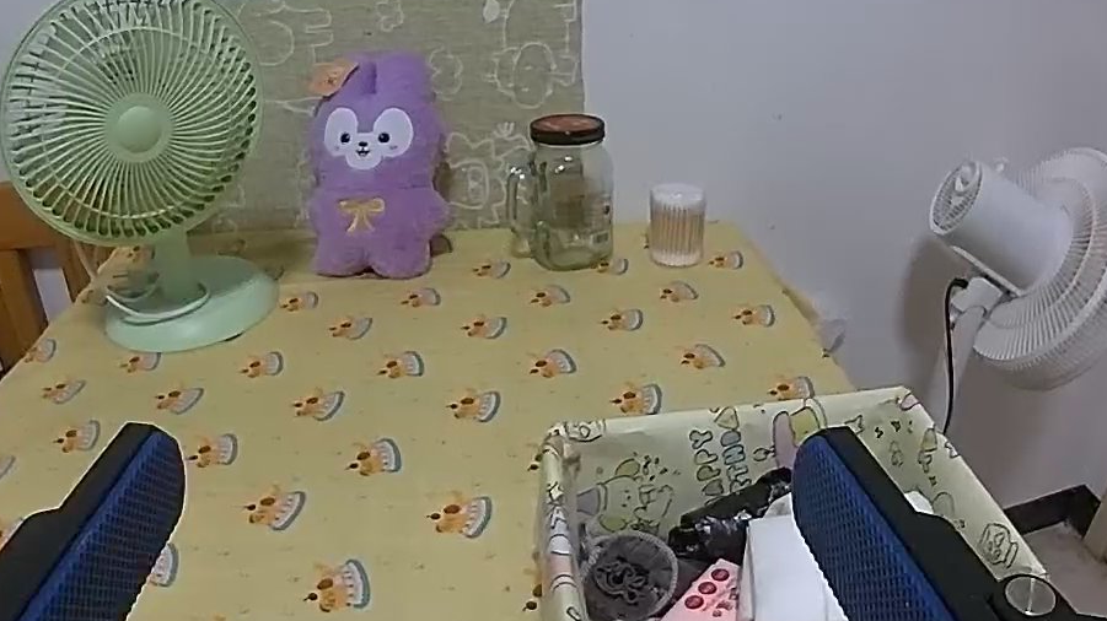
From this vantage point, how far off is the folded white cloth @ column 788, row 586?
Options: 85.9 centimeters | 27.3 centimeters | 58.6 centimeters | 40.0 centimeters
27.3 centimeters
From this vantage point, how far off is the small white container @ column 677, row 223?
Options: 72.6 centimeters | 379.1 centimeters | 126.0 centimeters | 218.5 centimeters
72.6 centimeters
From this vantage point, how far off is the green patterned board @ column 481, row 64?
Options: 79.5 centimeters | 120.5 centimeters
79.5 centimeters
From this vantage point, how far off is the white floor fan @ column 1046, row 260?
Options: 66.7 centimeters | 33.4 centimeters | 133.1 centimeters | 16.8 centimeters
66.7 centimeters
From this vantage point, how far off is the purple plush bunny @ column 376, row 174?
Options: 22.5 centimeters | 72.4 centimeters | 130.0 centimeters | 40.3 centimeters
72.4 centimeters
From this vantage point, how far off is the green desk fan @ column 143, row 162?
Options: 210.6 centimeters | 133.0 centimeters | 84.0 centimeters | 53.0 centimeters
53.0 centimeters
